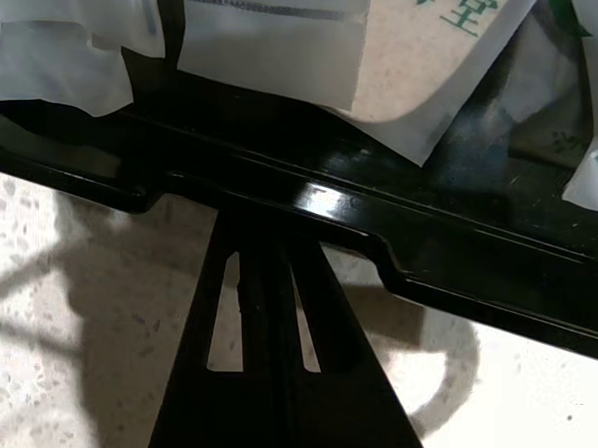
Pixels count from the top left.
- Roughly how far is the spot at column 470, row 418 from the spot at column 503, row 4 in the actual scene? Tell me briefly.
- 4.6 inches
- Is the spot at column 549, row 406 further back in the scene than the spot at column 547, row 204?
- Yes
- So how far is the spot at column 547, row 204 from the spot at column 549, row 406? Tell me briefly.
- roughly 2.6 inches
- between the spot at column 114, row 79 and the spot at column 16, row 406 which is further from camera
Tell me briefly.
- The spot at column 16, row 406 sits farther back.
- quick q: the spot at column 592, row 8 under 3 inches from the cam?
- No
- what is distance of the spot at column 470, row 418 to the camera
Tell me briefly.
- Maybe 6.7 inches.
